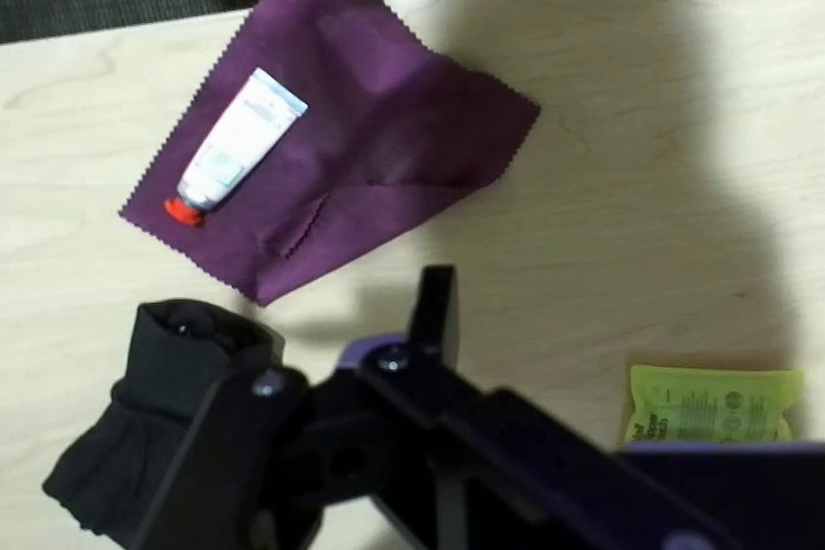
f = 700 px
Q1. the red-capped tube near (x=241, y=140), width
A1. 0.026 m.

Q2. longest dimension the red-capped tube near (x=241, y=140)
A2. 0.088 m.

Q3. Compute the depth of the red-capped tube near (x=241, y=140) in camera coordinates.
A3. 0.352 m.

